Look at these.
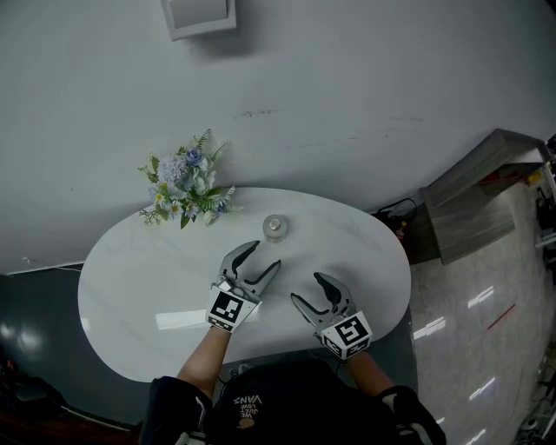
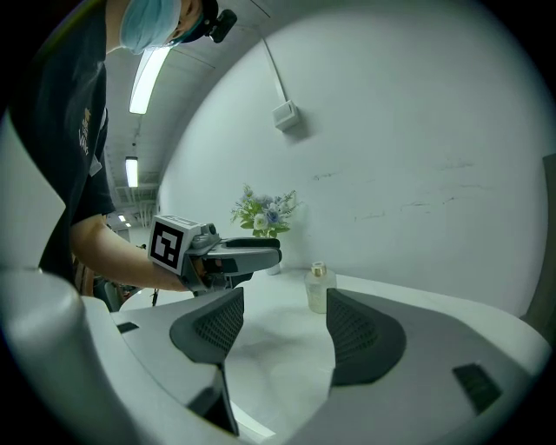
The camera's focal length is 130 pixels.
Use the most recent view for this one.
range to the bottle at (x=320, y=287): 24.4 centimeters.
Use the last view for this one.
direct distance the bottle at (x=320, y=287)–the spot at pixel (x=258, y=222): 21.7 centimeters.
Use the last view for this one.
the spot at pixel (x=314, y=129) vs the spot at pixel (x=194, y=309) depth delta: 33.6 centimeters.
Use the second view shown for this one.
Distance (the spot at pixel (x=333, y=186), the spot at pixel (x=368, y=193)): 10.9 centimeters.
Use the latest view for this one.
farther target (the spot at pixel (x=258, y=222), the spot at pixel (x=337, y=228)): The spot at pixel (x=337, y=228).
